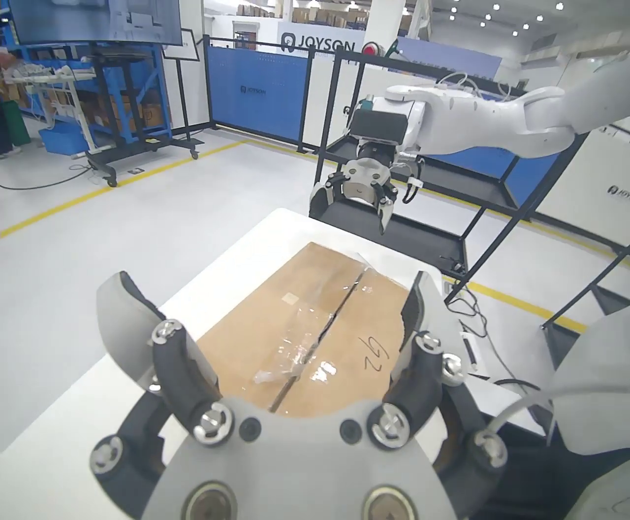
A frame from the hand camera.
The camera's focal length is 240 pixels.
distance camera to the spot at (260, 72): 275 centimetres
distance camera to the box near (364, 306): 36 centimetres
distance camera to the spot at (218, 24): 318 centimetres
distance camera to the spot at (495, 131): 40 centimetres
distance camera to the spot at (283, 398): 24 centimetres
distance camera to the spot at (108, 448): 6 centimetres
